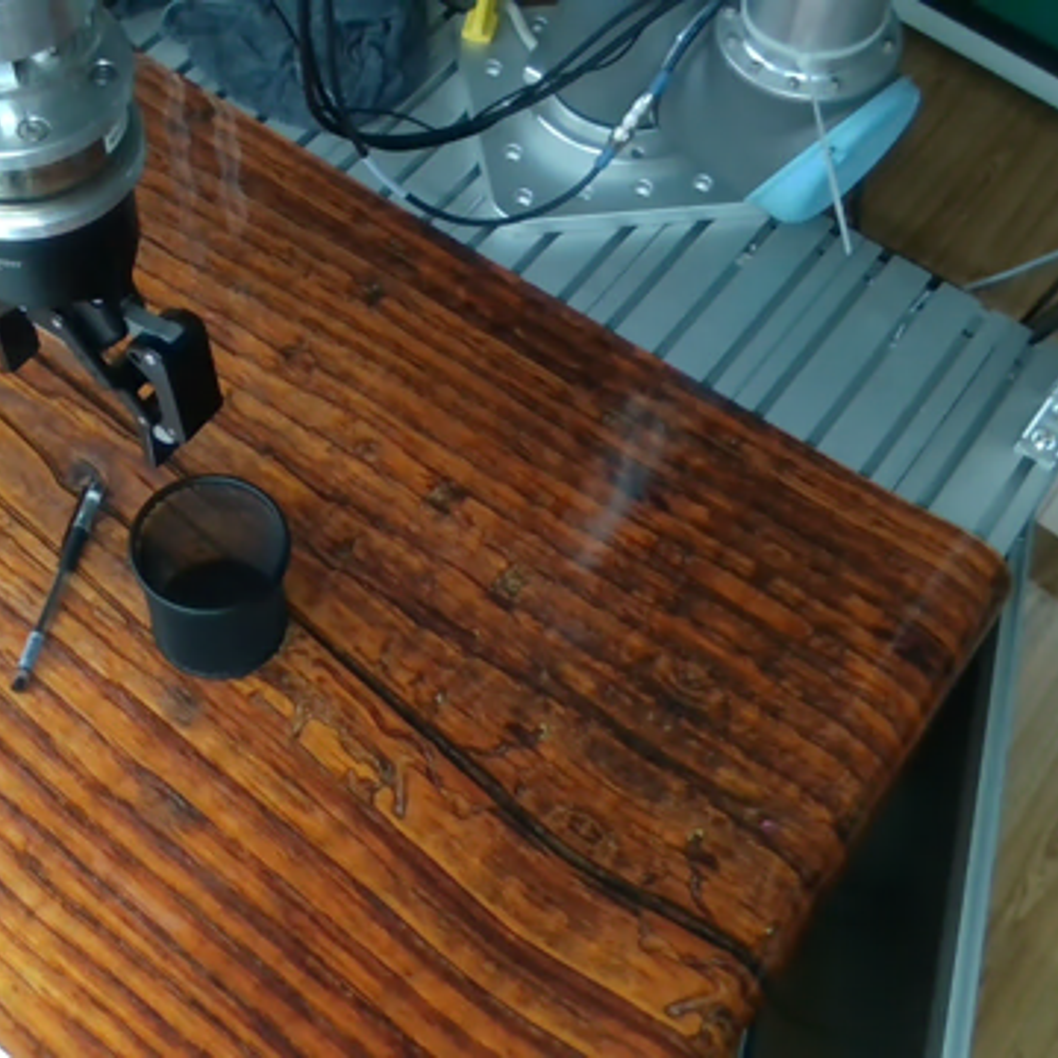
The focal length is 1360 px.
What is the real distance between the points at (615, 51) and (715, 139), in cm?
9.6
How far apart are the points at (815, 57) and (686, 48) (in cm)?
10.8
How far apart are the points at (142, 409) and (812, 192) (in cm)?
50.9
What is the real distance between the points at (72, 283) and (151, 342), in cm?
3.8
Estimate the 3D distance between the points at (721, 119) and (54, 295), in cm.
53.5
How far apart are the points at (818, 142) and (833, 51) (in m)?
0.063
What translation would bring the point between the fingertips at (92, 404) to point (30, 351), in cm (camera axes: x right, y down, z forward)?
-3.2, -2.7, 1.3
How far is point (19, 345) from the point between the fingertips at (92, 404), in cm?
4.6
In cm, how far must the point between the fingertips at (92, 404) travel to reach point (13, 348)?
4.6
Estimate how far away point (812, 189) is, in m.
0.866
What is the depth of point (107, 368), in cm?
57.0
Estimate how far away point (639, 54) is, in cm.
91.4
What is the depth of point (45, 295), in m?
0.524
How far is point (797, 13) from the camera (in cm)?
78.5
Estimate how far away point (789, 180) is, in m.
0.869
